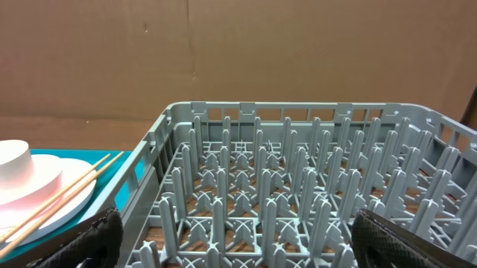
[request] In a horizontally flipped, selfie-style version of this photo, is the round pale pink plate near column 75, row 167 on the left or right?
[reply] Right
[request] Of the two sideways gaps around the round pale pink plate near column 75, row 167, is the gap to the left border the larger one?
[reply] No
